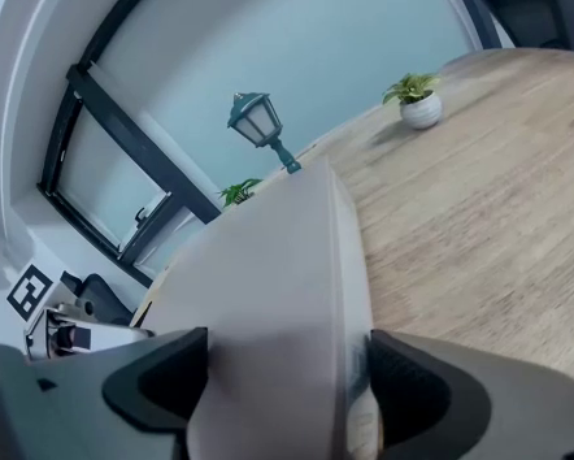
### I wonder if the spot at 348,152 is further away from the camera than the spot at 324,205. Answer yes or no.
yes

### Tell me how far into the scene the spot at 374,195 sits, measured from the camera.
I'd estimate 21.3 cm.

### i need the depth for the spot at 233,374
It's about 7.4 cm away.

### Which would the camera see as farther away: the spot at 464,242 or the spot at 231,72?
That's the spot at 231,72.

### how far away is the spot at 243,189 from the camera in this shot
Somewhere near 33.4 cm.

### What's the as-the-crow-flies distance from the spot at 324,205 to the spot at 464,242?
Straight line: 10.8 cm.

